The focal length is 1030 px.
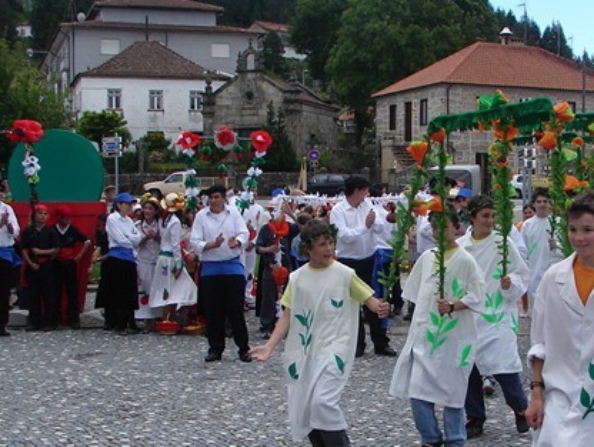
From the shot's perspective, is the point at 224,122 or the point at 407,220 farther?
the point at 224,122

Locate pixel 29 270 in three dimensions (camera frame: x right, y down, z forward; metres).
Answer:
(-3.72, 0.66, 14.56)

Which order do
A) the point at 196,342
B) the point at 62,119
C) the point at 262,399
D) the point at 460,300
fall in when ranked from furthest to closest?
the point at 62,119
the point at 196,342
the point at 262,399
the point at 460,300

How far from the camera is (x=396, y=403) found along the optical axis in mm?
9341

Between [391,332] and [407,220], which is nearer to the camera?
[407,220]

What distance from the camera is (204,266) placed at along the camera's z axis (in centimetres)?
1190

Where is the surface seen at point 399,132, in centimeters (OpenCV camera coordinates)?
(632, -565, 6348)

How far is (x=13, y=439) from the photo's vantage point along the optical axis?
27.0 feet

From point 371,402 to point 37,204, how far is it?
703 centimetres

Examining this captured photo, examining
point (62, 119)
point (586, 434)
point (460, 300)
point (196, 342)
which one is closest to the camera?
point (586, 434)

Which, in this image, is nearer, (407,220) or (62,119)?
(407,220)

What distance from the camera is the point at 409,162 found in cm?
5700

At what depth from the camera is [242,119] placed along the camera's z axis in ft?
217

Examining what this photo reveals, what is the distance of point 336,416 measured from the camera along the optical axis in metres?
6.80

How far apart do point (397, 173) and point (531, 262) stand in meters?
44.8

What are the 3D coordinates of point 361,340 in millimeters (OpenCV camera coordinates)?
(779, 1404, 12250)

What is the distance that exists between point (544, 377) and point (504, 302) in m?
3.35

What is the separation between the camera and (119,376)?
1104 cm

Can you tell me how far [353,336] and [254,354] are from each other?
690 mm

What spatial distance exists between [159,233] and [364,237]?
3.87 m

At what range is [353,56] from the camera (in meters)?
69.6

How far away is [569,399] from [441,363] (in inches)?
97.8

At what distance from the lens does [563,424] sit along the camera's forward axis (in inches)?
188
